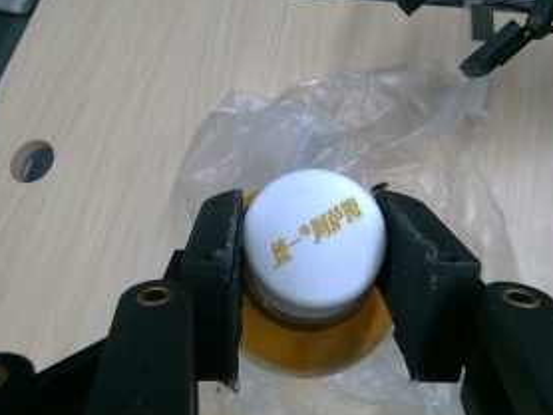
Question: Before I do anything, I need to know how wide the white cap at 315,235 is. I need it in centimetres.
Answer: ~3.0cm

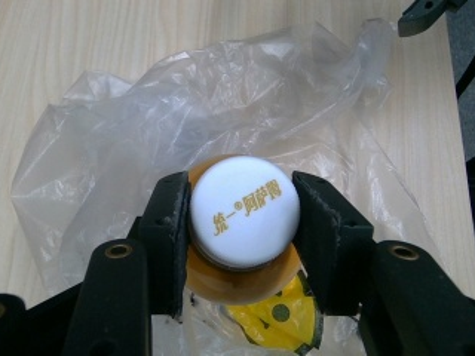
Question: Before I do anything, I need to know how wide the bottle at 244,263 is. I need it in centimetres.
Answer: ~3.0cm

